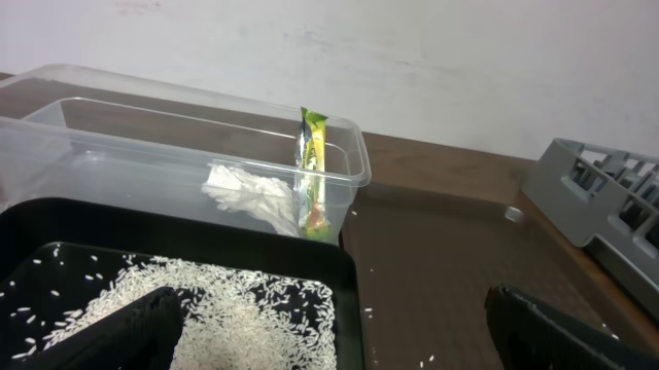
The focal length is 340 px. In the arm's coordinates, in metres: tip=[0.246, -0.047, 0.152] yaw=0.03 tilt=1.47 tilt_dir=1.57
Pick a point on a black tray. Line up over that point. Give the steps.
Black tray: at (48, 221)
Going straight down, the gripper lands: below the image
Gap right in the image ≈ -0.197 m
Gap up in the image ≈ 0.146 m
Image right, in the arm's axes = (cos(yaw), sin(yaw)) = (cos(0.03), sin(0.03)) = (1.000, 0.030)
Image up, in the arm's axes = (-sin(yaw), cos(yaw)) = (-0.030, 1.000)
Move = gap right × image right + gap up × image up = -0.197 × (1.000, 0.030) + 0.146 × (-0.030, 1.000) = (-0.201, 0.140) m
Target = tip + move = (0.246, -0.047) + (-0.201, 0.140) = (0.045, 0.093) m
Distance to move = √((-0.201)² + 0.140²) = 0.245 m
Already lined up (within 0.02 m)? 0.245 ≥ 0.02, so no
